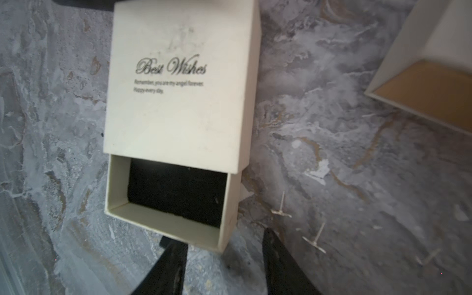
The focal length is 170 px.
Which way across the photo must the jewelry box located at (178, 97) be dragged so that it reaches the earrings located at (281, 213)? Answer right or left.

Right.

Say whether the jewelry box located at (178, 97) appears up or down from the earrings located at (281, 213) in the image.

Up.

